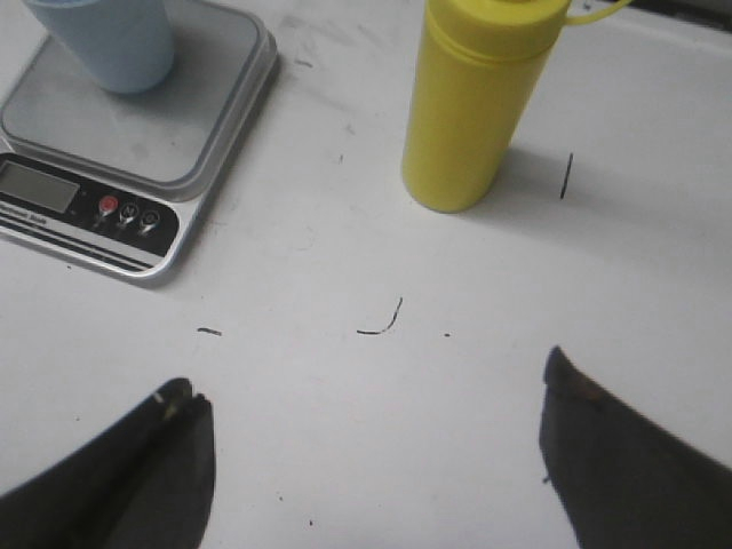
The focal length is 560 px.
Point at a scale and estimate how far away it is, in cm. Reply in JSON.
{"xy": [110, 174], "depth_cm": 35.1}
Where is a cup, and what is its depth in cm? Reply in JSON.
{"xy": [120, 39], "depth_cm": 31.5}
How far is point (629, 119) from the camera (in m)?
0.41
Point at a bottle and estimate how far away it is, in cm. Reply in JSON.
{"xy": [484, 48], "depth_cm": 24.2}
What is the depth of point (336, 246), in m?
0.37
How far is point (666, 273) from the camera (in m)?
0.37
